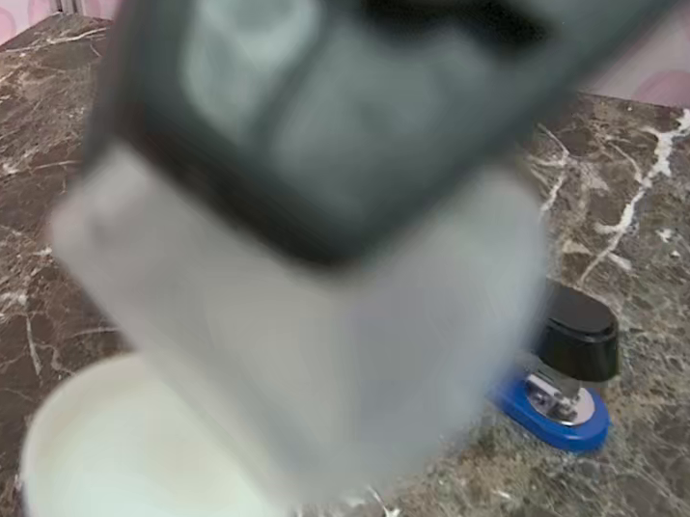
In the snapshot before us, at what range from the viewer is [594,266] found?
443mm

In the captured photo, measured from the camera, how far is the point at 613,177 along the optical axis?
0.51 m

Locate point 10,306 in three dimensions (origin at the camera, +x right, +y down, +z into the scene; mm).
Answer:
(-207, 31, 374)

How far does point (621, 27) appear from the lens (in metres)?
0.04

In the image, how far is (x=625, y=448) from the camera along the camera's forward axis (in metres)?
0.36

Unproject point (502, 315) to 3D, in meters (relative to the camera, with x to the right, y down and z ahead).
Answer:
(0.009, 0.003, 0.045)

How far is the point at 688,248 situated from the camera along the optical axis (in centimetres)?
46.3

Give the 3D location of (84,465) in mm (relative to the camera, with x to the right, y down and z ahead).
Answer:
(-21, 16, 52)

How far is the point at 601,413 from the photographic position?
35.8cm

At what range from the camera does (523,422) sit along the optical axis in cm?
35.5

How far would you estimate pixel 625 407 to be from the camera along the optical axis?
14.66 inches

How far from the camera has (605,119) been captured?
57.2 cm
